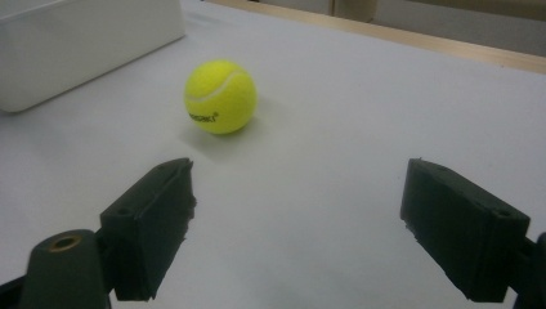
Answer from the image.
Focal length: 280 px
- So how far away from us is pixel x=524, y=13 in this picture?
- Approximately 1.315 m.
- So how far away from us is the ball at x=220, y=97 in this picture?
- Approximately 0.230 m.
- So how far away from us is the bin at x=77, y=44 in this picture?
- Approximately 0.337 m.
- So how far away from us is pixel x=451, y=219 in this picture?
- Approximately 0.076 m.
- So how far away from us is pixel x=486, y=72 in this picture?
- Approximately 0.317 m.
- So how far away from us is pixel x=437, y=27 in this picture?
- Approximately 1.928 m.
